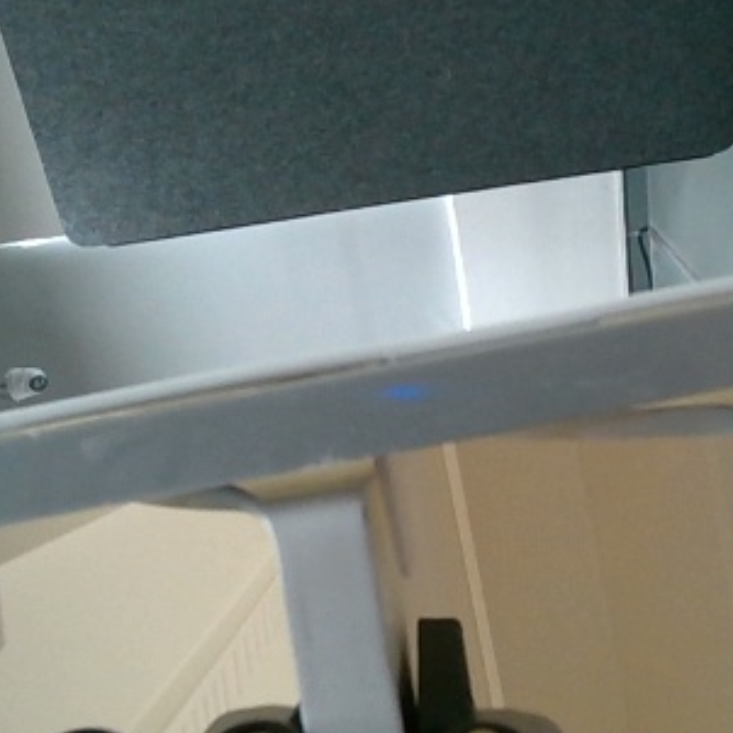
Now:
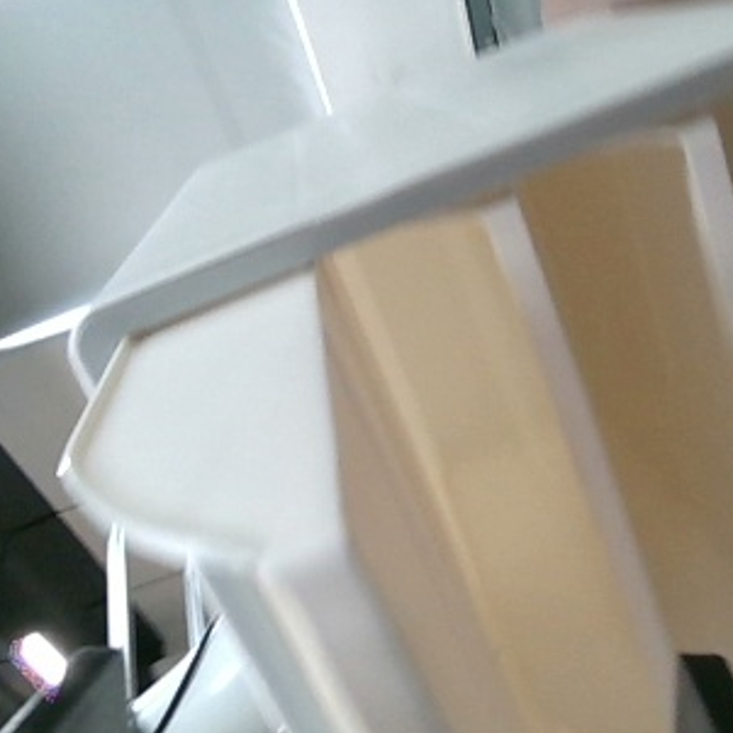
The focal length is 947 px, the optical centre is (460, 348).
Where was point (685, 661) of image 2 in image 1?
on the gripper
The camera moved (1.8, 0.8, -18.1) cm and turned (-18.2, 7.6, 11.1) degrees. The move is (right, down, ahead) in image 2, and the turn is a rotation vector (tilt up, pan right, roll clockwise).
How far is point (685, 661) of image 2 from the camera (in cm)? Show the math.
Same point in image 1: it moves with the camera, so can't triangulate
Estimated depth ≈ 14.5 cm
